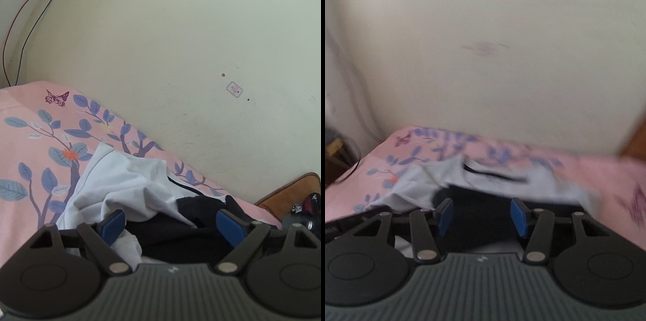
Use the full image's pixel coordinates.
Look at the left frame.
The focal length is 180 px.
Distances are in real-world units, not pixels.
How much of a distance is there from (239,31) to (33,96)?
1.439ft

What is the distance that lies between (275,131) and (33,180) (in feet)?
1.54

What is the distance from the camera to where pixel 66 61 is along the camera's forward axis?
1.156 feet

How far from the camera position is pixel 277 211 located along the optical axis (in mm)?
448

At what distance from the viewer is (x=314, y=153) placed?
379 mm

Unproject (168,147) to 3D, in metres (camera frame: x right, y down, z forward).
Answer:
(0.019, -0.029, 0.418)

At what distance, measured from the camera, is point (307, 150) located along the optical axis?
37.9cm

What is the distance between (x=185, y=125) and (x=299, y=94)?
0.29 meters

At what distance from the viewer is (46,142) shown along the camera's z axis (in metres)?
0.21

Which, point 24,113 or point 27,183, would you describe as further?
point 24,113

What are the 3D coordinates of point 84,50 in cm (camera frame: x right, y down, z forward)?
(-17.8, -25.4, 34.1)

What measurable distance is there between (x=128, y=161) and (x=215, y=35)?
0.31 metres

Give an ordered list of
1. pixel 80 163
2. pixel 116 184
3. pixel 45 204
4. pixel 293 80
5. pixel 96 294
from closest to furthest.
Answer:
pixel 96 294, pixel 45 204, pixel 116 184, pixel 80 163, pixel 293 80

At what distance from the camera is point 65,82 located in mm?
373

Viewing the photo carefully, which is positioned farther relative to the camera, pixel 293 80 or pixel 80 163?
pixel 293 80

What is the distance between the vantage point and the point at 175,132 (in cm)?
40.4

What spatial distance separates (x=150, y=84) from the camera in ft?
1.20
